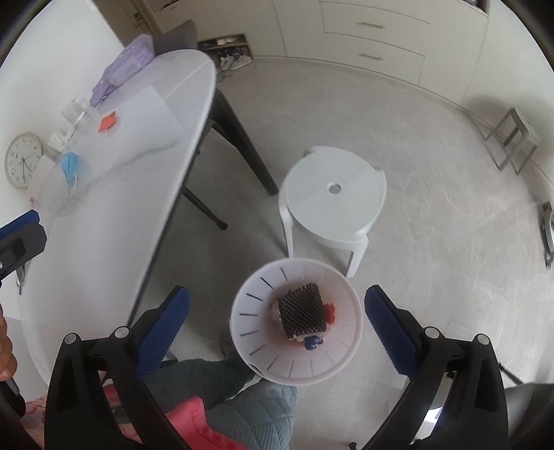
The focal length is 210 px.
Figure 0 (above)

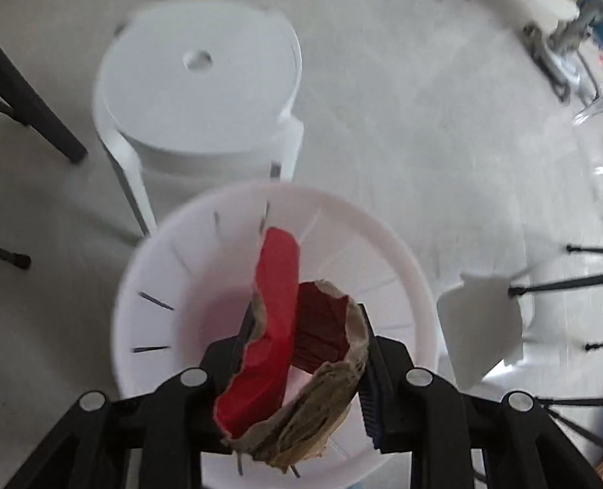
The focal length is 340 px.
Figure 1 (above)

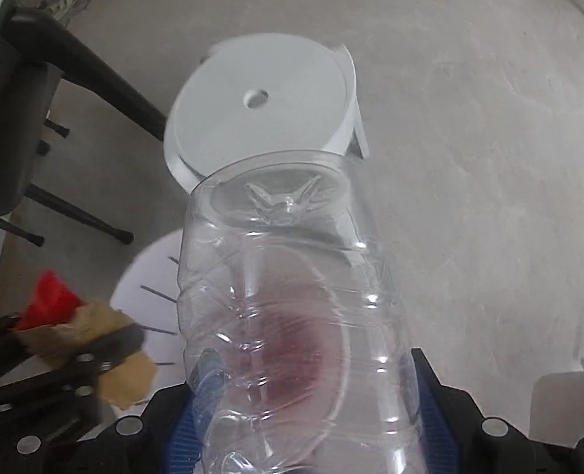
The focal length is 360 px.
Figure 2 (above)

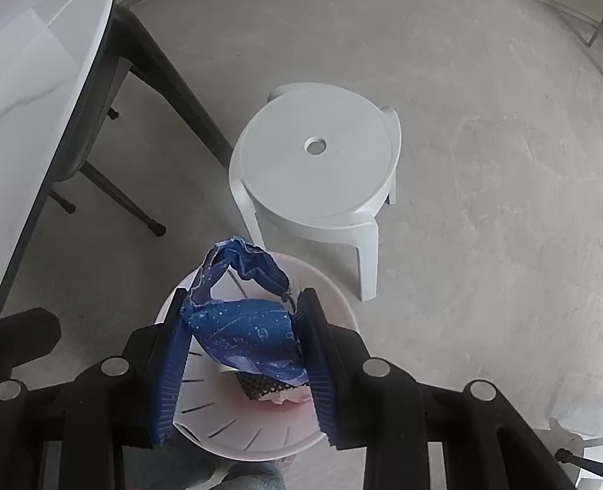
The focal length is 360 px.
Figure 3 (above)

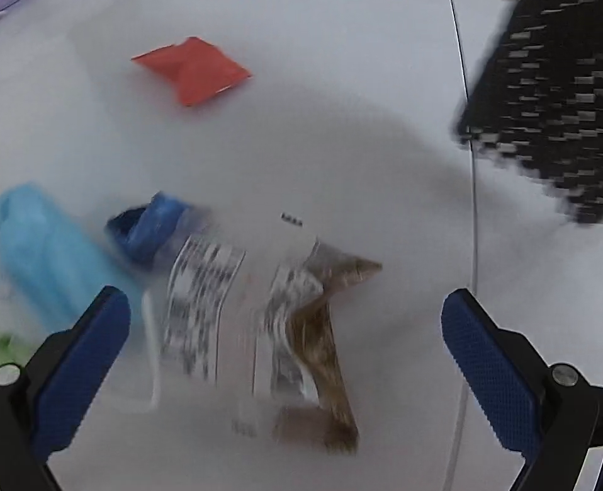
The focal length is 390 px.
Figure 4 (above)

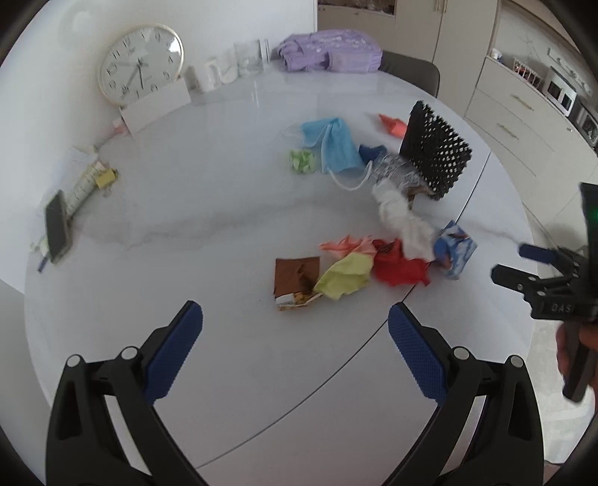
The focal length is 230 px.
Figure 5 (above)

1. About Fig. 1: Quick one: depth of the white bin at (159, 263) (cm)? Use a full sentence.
The white bin at (159, 263) has a depth from the camera of 25.0cm.
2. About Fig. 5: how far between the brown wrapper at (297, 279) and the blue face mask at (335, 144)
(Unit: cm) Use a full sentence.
The 3D distance between the brown wrapper at (297, 279) and the blue face mask at (335, 144) comes to 21.0cm.
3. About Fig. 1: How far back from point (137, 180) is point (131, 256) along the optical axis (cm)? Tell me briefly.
Point (131, 256) is farther from the camera than point (137, 180) by 31.2cm.
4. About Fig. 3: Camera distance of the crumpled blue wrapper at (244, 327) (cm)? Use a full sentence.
Measured from the camera, the crumpled blue wrapper at (244, 327) is 10.2cm away.
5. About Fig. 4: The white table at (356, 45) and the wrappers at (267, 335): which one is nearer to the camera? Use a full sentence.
Checking the white table at (356, 45) against the wrappers at (267, 335), the one with less depth is the wrappers.
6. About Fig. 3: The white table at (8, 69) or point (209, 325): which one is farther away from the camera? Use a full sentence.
In terms of distance to the camera, between the white table at (8, 69) and point (209, 325) the larger belongs to the white table at (8, 69).
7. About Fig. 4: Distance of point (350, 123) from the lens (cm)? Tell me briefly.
The range from the camera to point (350, 123) is 23.7cm.
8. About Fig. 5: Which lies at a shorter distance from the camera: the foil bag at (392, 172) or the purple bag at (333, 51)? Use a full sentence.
Depth-wise, of the foil bag at (392, 172) and the purple bag at (333, 51), the nearer is the foil bag.
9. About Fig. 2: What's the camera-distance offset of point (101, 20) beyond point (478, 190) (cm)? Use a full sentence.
Behind point (478, 190), at a greater camera distance, sits point (101, 20), by 55.7cm.
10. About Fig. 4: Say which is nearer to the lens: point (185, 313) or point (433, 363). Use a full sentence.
Looking at point (185, 313) and point (433, 363), the camera sits closer to point (185, 313).
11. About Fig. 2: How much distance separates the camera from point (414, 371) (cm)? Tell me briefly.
The estimated depth of point (414, 371) from the camera is 9.7cm.
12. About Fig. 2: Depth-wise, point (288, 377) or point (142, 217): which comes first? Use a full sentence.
Of point (288, 377) and point (142, 217), the shallower in depth is point (288, 377).
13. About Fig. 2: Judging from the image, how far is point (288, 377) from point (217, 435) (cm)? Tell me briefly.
The distance of point (288, 377) from point (217, 435) is about 2.7cm.
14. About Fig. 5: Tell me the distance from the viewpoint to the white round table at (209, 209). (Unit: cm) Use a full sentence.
The distance from the camera to the white round table at (209, 209) is 31.1cm.
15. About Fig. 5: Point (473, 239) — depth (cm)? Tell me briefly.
Measured from the camera, point (473, 239) is 27.4cm away.
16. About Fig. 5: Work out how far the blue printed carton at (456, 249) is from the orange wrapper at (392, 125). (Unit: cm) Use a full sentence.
The straight-line distance between the blue printed carton at (456, 249) and the orange wrapper at (392, 125) is 27.8cm.
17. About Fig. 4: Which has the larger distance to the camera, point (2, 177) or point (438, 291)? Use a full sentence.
Of point (2, 177) and point (438, 291), the more distant from the viewpoint is point (2, 177).
